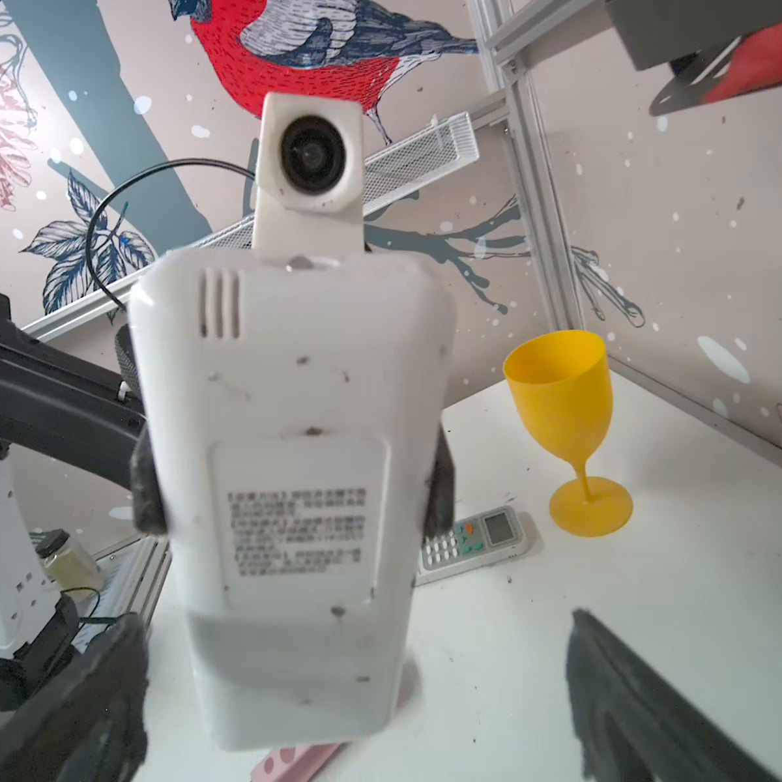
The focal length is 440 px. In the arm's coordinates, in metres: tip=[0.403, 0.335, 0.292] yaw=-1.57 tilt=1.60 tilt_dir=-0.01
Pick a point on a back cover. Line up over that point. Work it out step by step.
Back cover: pixel (301, 522)
Where the gripper would land: (354, 635)
Gap right in the image ≈ 0.001 m
Gap up in the image ≈ -0.001 m
Image right, in the arm's axes = (cos(yaw), sin(yaw)) = (cos(-1.57), sin(-1.57)) = (0.001, -1.000)
Image up, in the arm's axes = (-sin(yaw), cos(yaw)) = (1.000, 0.001)
Move = gap right * image right + gap up * image up = 0.001 * (0.001, -1.000) + (-0.001) * (1.000, 0.001) = (-0.001, -0.001) m
Goal = tip + move = (0.403, 0.335) + (-0.001, -0.001) = (0.402, 0.334) m
Distance to move = sqrt((-0.001)^2 + (-0.001)^2) = 0.001 m
Lined up already (within 0.02 m)? 0.001 < 0.02, so yes
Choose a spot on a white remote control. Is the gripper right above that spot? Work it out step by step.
White remote control: pixel (290, 406)
Where the gripper would land: (354, 635)
Gap right in the image ≈ 0.009 m, ignoring height (the point only appears left of the landing spot because of the viewpoint)
Gap up in the image ≈ -0.002 m
Image right, in the arm's axes = (cos(yaw), sin(yaw)) = (cos(-1.57), sin(-1.57)) = (0.001, -1.000)
Image up, in the arm's axes = (-sin(yaw), cos(yaw)) = (1.000, 0.001)
Move = gap right * image right + gap up * image up = 0.009 * (0.001, -1.000) + (-0.002) * (1.000, 0.001) = (-0.002, -0.009) m
Goal = tip + move = (0.403, 0.335) + (-0.002, -0.009) = (0.401, 0.326) m
Distance to move = sqrt((-0.002)^2 + (-0.009)^2) = 0.009 m
Lined up (within 0.02 m)? 0.009 < 0.02, so yes
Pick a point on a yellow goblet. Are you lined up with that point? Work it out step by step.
Yellow goblet: pixel (558, 399)
Where the gripper would land: (354, 635)
Gap right in the image ≈ 0.127 m
Gap up in the image ≈ 0.248 m
Image right, in the arm's axes = (cos(yaw), sin(yaw)) = (cos(-1.57), sin(-1.57)) = (0.001, -1.000)
Image up, in the arm's axes = (-sin(yaw), cos(yaw)) = (1.000, 0.001)
Move = gap right * image right + gap up * image up = 0.127 * (0.001, -1.000) + 0.248 * (1.000, 0.001) = (0.248, -0.127) m
Goal = tip + move = (0.403, 0.335) + (0.248, -0.127) = (0.651, 0.208) m
Distance to move = sqrt(0.248^2 + (-0.127)^2) = 0.279 m
Lined up (within 0.02 m)? 0.279 >= 0.02, so no
